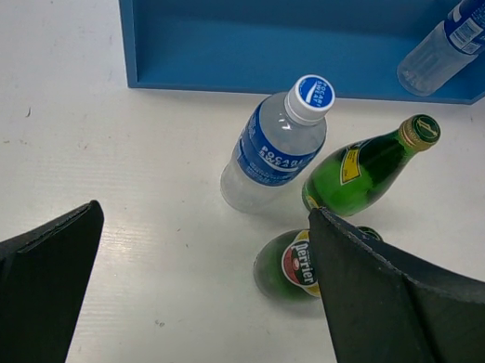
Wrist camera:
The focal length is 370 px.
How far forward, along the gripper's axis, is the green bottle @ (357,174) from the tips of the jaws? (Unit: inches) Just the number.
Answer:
5.3
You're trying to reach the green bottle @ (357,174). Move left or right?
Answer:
right
